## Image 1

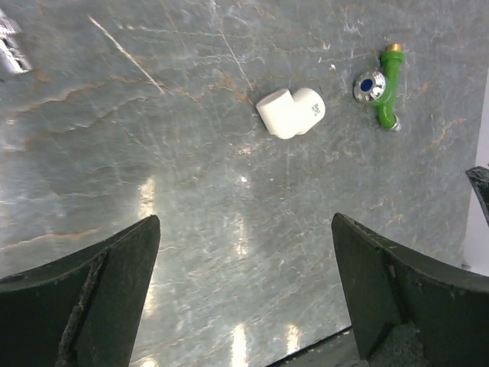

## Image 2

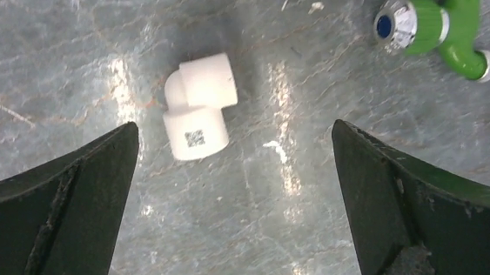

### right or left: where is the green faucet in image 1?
right

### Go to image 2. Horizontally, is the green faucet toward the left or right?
right

